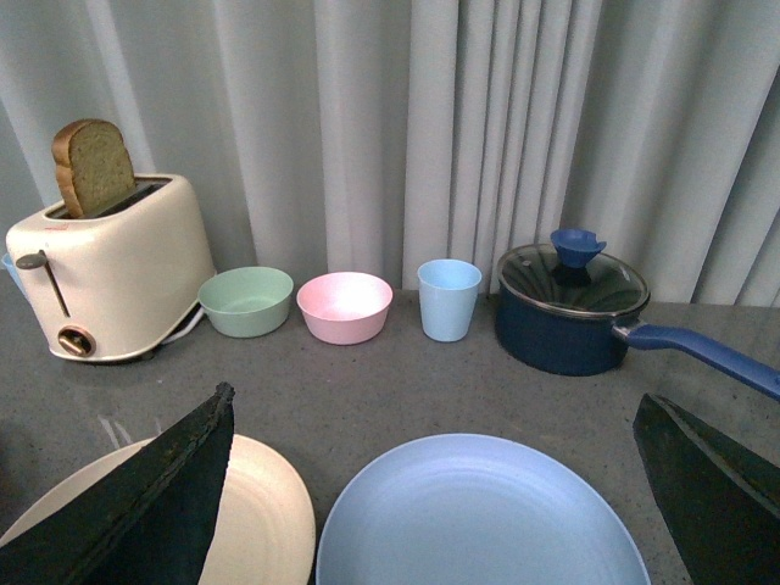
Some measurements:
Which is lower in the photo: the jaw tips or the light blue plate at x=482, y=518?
The light blue plate at x=482, y=518.

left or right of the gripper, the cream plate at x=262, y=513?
Left.

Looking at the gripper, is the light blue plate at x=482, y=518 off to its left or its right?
Right.

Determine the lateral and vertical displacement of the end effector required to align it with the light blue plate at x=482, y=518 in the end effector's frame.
2.5 inches right, 10.6 inches down.

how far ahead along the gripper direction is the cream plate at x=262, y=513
Approx. 6.5 inches.

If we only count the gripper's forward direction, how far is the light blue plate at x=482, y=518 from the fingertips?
Approx. 6.5 inches.

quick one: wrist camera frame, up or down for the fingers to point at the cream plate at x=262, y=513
Down.

